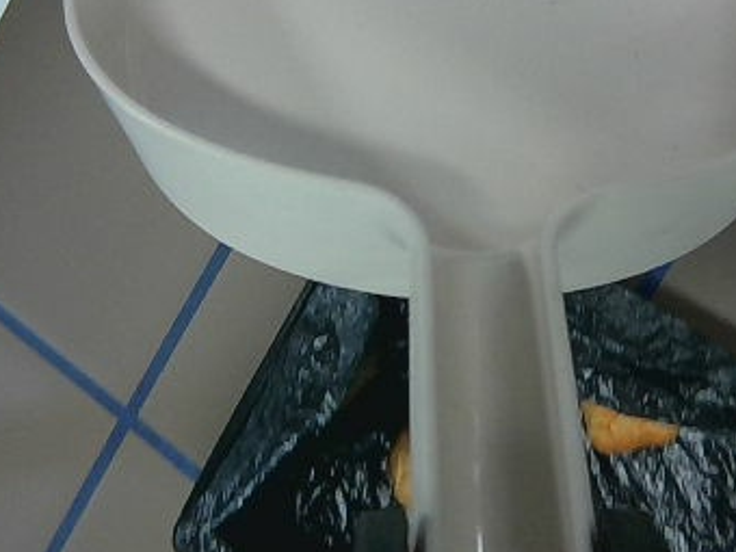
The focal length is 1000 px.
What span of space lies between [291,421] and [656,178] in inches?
13.16

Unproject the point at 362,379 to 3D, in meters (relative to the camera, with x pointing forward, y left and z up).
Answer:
(0.507, 0.002, -0.052)

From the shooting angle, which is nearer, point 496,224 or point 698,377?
point 496,224

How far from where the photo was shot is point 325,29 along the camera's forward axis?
0.27 meters

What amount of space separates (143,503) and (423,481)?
1.827ft

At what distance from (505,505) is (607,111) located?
137mm

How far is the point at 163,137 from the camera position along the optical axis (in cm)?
21.5

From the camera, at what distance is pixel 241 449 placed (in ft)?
1.74

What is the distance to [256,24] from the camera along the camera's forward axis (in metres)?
0.27

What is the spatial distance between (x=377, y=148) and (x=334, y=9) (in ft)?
0.15

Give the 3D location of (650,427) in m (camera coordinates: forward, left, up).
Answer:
(0.459, -0.130, -0.070)

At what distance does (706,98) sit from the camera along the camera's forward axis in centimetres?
25.4

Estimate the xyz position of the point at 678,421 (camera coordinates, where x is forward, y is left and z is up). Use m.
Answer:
(0.452, -0.141, -0.066)

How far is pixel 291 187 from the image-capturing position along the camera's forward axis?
0.691ft

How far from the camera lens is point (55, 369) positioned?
70.3 centimetres

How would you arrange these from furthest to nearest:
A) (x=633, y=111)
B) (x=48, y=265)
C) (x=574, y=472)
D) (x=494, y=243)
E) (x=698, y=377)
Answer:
(x=48, y=265)
(x=698, y=377)
(x=633, y=111)
(x=494, y=243)
(x=574, y=472)

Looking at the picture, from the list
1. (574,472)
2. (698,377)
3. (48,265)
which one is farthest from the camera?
(48,265)

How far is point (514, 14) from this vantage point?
0.27m

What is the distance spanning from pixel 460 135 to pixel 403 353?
10.61 inches

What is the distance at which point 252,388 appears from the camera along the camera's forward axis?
0.53m

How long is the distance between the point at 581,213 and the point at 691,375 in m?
0.27

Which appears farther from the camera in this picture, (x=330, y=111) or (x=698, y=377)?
(x=698, y=377)

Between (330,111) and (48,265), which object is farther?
(48,265)
